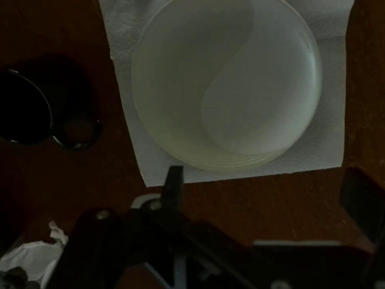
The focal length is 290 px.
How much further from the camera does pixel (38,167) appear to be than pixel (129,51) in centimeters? 9.4 centimeters, approximately.
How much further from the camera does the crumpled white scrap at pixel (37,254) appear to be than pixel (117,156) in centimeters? 9.2 centimeters, approximately.
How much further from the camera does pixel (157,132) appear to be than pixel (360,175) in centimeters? 23.9 centimeters, approximately.
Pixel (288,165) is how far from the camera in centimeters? I'd say 40.4 centimeters.
